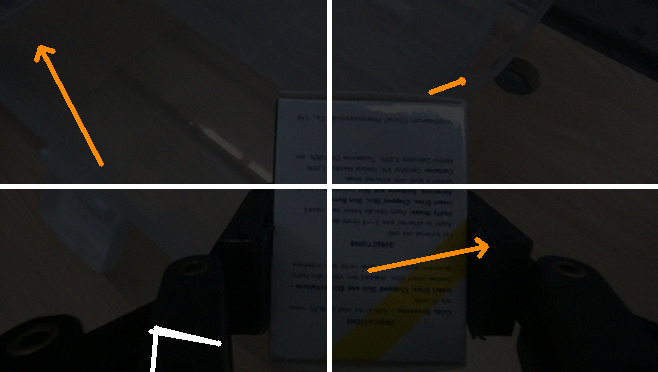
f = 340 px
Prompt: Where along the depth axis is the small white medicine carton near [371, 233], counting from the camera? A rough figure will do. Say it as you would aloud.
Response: Three inches

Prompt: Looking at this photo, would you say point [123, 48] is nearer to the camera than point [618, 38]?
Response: Yes

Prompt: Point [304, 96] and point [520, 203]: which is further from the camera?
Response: Point [520, 203]

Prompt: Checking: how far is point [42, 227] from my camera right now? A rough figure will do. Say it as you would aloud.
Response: Eleven inches

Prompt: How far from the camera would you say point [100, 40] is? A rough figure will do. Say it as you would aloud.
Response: Fourteen inches

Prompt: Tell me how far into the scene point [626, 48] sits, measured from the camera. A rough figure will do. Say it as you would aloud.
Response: Forty-six inches

